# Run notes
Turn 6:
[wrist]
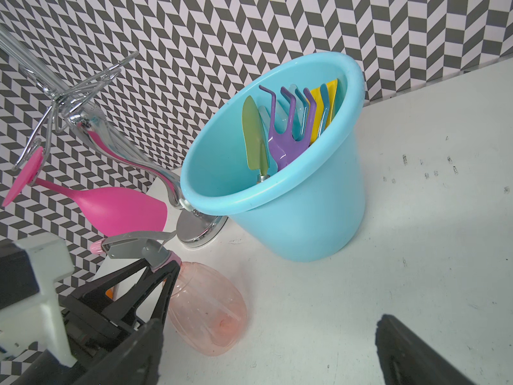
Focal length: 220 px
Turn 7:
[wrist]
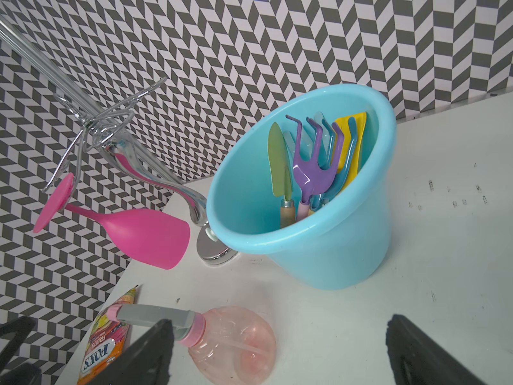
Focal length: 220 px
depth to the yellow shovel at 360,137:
0.22 meters
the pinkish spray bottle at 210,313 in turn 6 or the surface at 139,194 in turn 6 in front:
the pinkish spray bottle at 210,313 in turn 6
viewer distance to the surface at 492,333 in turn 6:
0.18 meters
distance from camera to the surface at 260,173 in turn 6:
0.30 meters
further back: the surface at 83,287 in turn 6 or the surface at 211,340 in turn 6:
the surface at 211,340 in turn 6
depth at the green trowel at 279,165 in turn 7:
0.29 meters
